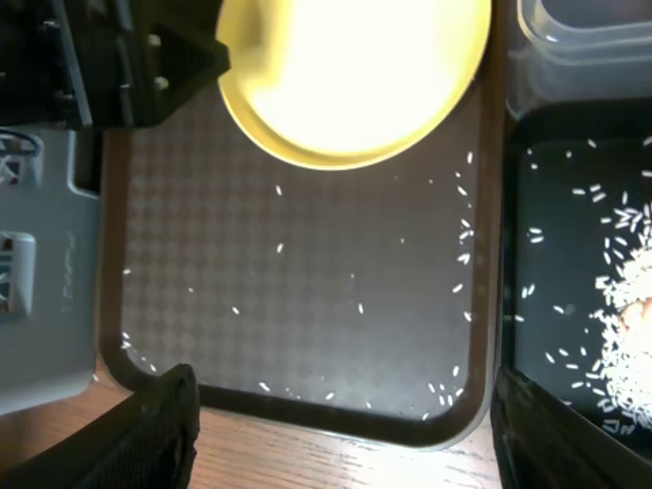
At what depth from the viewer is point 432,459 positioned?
0.904ft

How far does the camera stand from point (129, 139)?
0.362m

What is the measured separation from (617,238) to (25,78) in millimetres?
314

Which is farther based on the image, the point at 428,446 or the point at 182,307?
the point at 182,307

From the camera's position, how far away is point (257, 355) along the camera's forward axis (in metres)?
0.318

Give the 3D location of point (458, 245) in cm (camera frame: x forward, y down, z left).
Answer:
(27.1, 0.0, -8.2)

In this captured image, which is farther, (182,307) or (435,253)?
(182,307)

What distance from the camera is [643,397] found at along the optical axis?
235 millimetres

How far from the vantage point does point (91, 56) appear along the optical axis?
0.206 m

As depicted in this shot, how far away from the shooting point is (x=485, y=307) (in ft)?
0.857

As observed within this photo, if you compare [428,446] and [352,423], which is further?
[352,423]

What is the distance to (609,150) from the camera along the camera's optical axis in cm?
24.4

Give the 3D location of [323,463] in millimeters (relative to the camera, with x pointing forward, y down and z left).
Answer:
(302, 150, 1)

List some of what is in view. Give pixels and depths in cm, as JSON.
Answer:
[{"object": "black tray", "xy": [560, 204], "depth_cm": 25.2}]

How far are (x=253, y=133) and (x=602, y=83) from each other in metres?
0.212

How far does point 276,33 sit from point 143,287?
0.219 meters

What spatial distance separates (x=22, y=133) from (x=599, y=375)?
0.402 meters

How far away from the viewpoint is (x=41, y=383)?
334 millimetres
